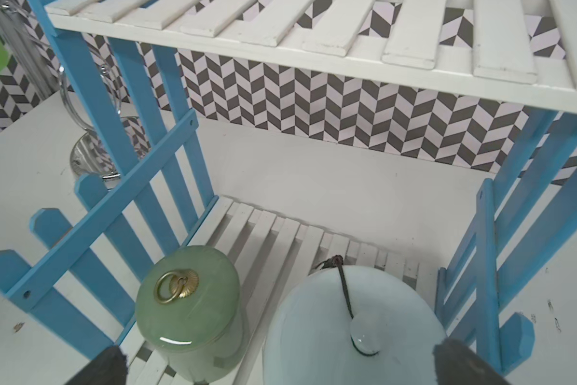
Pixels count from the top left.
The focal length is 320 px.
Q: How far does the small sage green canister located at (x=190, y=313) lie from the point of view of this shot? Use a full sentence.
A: By my estimate, the small sage green canister located at (x=190, y=313) is 24.1 centimeters from the camera.
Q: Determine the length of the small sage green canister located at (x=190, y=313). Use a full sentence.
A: In the real world, the longest dimension of the small sage green canister located at (x=190, y=313) is about 11.0 centimeters.
